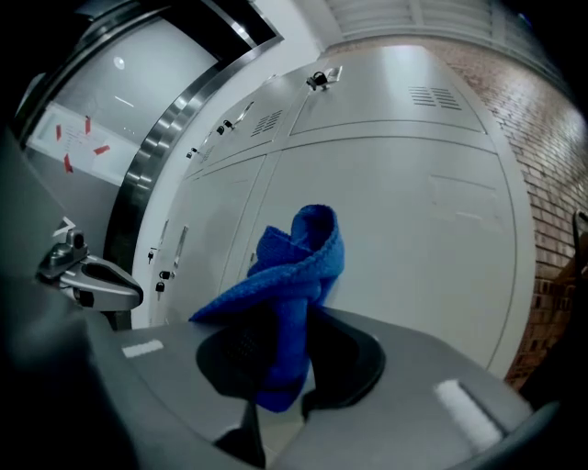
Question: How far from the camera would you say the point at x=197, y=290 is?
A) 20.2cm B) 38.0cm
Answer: A

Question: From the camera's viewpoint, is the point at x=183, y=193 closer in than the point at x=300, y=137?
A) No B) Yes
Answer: A

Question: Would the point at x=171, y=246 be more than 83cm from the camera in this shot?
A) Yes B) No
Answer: B

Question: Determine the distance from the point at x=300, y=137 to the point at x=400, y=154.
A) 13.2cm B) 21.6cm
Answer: A

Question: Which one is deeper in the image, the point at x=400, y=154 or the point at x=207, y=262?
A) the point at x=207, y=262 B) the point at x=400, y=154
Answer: A

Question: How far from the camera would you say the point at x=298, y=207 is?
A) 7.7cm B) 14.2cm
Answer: B

